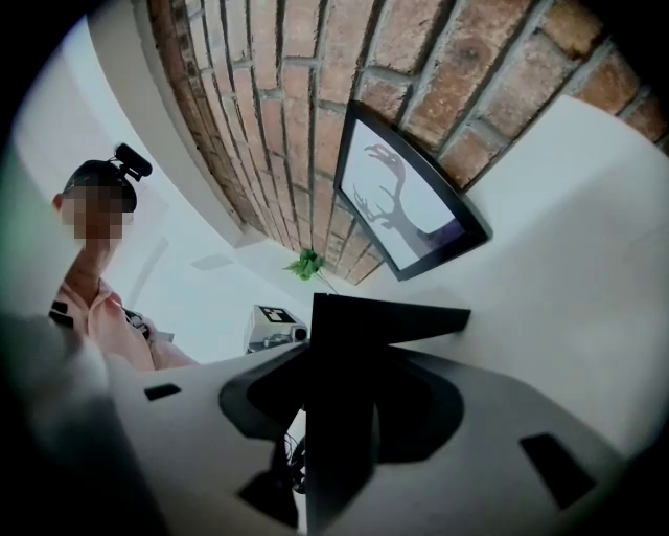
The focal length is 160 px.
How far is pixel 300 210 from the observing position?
0.419 m

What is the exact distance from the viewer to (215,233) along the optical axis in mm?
605

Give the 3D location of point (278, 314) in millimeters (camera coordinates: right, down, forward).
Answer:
(-97, 78, 237)

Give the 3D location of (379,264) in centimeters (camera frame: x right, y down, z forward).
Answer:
(11.9, -0.5, 45.2)

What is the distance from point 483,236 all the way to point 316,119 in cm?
25.1

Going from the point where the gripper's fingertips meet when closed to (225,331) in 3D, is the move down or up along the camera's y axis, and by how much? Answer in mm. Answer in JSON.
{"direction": "down", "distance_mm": 308}

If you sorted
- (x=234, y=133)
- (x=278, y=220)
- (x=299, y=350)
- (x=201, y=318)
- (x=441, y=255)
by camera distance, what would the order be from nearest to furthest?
(x=299, y=350) < (x=441, y=255) < (x=234, y=133) < (x=278, y=220) < (x=201, y=318)

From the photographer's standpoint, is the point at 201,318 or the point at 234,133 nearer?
the point at 234,133

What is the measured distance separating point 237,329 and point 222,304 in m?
0.178

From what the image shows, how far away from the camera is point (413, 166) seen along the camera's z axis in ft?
0.407

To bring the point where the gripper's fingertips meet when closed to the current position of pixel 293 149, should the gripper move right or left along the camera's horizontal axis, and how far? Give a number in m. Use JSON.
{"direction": "left", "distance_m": 0.077}

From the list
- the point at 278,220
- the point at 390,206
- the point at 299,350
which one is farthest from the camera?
the point at 278,220

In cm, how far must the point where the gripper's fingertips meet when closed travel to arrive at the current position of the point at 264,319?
13.6

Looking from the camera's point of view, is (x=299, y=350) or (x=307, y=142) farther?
(x=307, y=142)

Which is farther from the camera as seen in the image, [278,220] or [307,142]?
[278,220]

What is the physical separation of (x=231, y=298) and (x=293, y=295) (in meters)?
0.389

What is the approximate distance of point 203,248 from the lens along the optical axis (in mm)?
699

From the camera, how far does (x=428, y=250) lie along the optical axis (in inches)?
6.29

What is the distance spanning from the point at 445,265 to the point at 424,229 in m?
0.044

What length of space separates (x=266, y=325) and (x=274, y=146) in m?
0.321

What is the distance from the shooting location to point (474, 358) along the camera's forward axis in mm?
78

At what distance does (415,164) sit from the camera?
0.121 metres

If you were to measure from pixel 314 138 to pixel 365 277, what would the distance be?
0.477 metres

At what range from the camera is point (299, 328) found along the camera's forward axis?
221 millimetres

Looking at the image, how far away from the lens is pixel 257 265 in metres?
0.756

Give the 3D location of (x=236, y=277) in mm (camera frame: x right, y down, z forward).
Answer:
(-584, 68, 804)

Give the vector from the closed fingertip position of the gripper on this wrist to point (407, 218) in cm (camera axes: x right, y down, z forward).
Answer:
(8.3, -10.7, 5.9)
